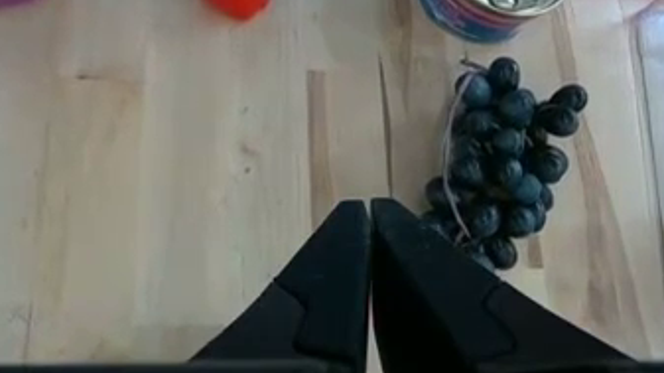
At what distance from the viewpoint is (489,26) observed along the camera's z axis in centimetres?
36.7

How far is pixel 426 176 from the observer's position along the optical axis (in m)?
0.360

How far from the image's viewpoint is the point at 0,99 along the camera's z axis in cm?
31.1

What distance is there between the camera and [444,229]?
1.057ft

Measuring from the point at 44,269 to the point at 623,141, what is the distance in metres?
0.337

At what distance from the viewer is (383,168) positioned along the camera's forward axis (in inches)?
13.95

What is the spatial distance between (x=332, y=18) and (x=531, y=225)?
0.159m

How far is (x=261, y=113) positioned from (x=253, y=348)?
0.289m

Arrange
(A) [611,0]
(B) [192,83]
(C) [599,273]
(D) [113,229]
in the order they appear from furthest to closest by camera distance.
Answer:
(A) [611,0] → (C) [599,273] → (B) [192,83] → (D) [113,229]

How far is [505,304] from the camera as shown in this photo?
0.071m

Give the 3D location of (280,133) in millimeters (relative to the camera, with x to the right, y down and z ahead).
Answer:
(-28, -29, 344)

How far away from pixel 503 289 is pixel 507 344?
0.012 metres

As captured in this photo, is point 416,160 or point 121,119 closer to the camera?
point 121,119

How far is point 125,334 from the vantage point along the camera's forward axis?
0.301 m

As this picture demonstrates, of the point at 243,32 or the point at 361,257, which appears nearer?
the point at 361,257

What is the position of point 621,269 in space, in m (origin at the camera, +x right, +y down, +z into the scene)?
(0.166, 0.047, 0.377)

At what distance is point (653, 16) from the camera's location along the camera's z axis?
17.06 inches

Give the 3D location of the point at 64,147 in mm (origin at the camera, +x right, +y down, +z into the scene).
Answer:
(-132, -20, 313)

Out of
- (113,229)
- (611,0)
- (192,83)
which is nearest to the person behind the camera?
(113,229)

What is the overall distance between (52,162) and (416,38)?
0.704ft

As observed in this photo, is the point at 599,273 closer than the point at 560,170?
No

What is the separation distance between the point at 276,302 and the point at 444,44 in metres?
0.336

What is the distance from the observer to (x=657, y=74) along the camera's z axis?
1.378 ft
